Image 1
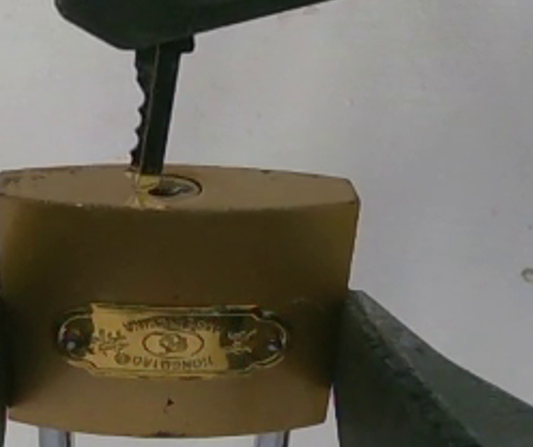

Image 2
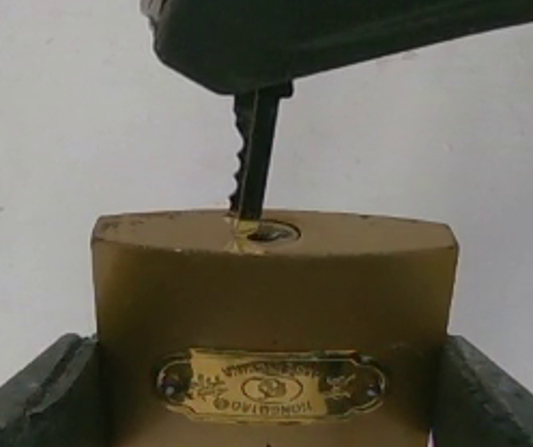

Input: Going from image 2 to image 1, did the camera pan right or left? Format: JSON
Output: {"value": "right"}
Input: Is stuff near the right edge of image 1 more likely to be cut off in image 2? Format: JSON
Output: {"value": "yes"}
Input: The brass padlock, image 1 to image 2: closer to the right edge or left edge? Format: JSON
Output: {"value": "right edge"}
